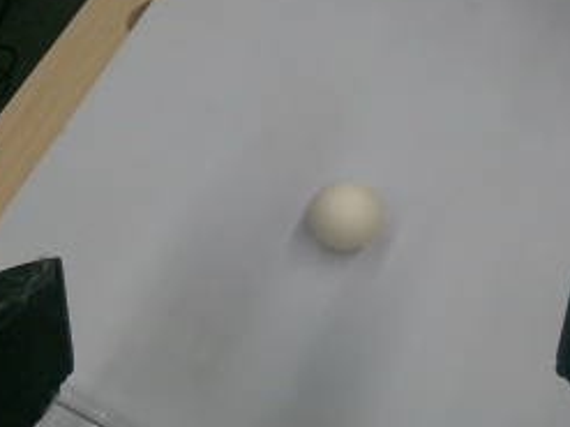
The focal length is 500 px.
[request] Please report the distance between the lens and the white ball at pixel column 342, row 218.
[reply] 27.3 cm.
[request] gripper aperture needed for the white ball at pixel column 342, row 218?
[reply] 3.8 cm.
